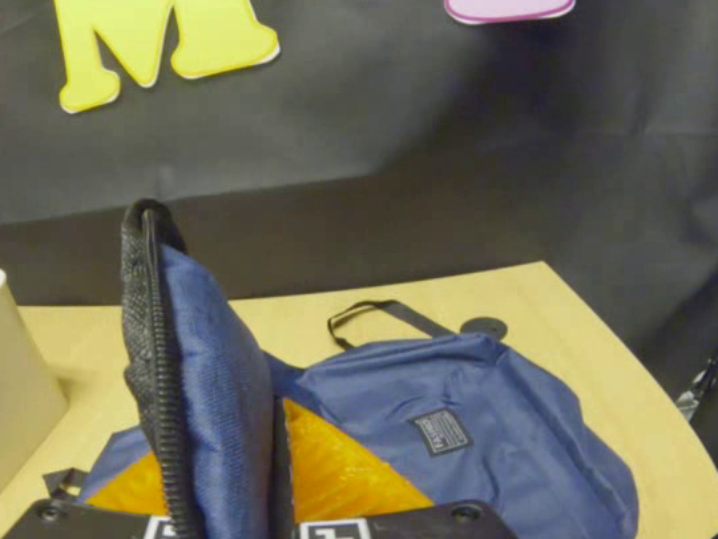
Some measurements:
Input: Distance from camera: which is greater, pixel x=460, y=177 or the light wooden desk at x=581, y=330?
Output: Pixel x=460, y=177.
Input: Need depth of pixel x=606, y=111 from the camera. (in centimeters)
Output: 50.4 cm.
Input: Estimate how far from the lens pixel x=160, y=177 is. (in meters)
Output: 0.558 m.
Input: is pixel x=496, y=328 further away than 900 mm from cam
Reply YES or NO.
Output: NO.
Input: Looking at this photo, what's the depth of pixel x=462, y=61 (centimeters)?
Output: 49.1 cm.
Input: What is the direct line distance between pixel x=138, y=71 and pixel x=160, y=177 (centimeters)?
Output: 18.1 cm.
